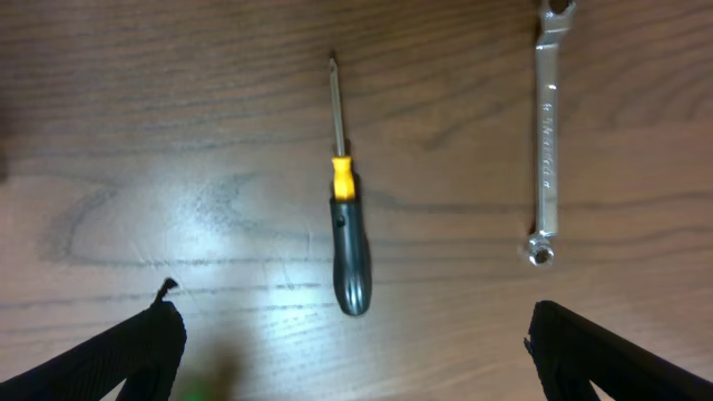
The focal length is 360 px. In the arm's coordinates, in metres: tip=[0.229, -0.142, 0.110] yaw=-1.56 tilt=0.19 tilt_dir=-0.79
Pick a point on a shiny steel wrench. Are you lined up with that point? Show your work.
Shiny steel wrench: at (555, 21)
Spot straight below the gripper: (326, 200)
Gap right in the image ≈ 0.117 m
Gap up in the image ≈ 0.095 m
Image right, in the arm's axes = (cos(yaw), sin(yaw)) = (cos(-1.56), sin(-1.56)) = (0.011, -1.000)
Image up, in the arm's axes = (-sin(yaw), cos(yaw)) = (1.000, 0.011)
Move = gap right × image right + gap up × image up = 0.117 × (0.011, -1.000) + 0.095 × (1.000, 0.011) = (0.096, -0.116) m
Target = tip + move = (0.229, -0.142) + (0.096, -0.116) = (0.325, -0.258) m
Distance to move = √(0.096² + (-0.116)²) = 0.151 m
Lined up (within 0.02 m)? 0.151 ≥ 0.02, so no
